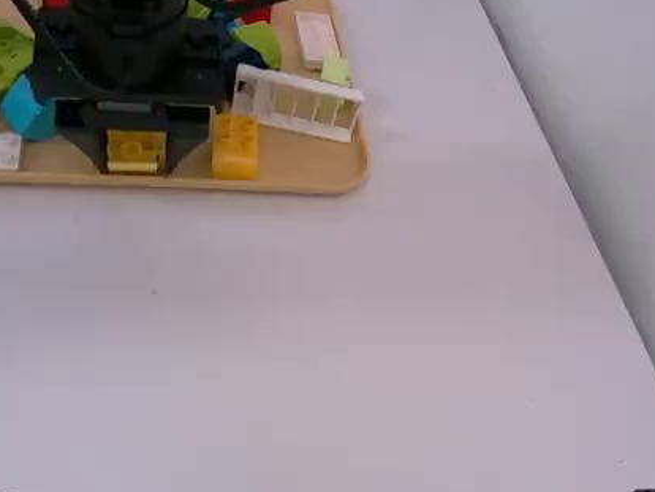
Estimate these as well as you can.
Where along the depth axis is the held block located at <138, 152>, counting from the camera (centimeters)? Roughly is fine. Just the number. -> 42
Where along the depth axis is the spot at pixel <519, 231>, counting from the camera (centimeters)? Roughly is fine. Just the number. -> 49
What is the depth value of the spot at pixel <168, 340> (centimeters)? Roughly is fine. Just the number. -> 37
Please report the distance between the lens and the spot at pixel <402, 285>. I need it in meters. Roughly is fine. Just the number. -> 0.44
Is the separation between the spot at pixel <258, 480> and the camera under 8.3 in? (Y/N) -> N
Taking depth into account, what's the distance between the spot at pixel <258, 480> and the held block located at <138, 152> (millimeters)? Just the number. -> 228
